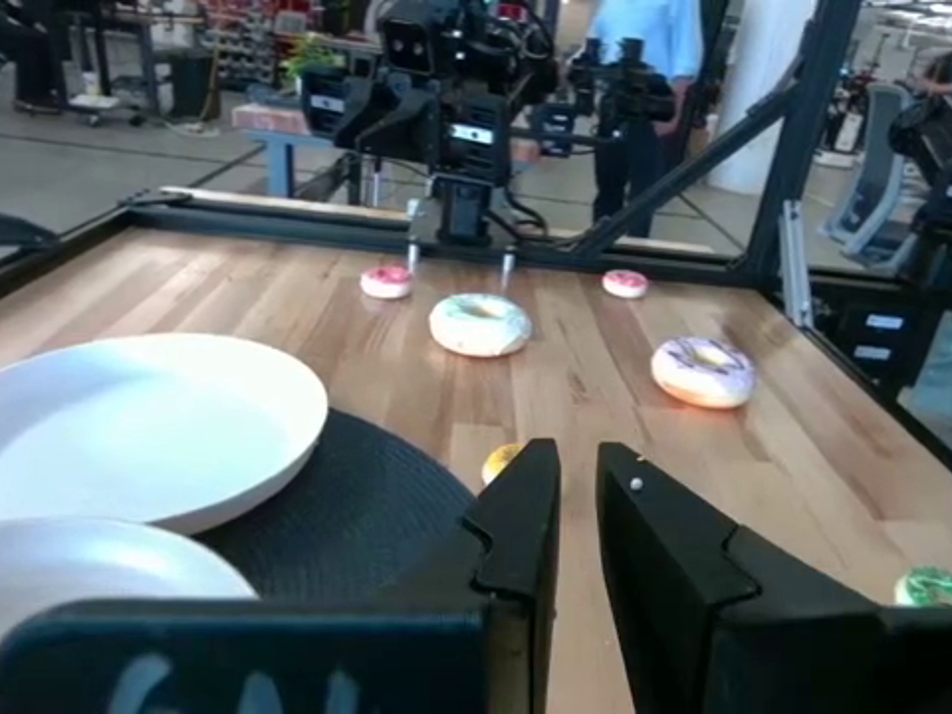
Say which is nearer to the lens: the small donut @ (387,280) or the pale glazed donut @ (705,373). That's the pale glazed donut.
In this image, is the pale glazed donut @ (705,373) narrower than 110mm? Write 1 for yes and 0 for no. 1
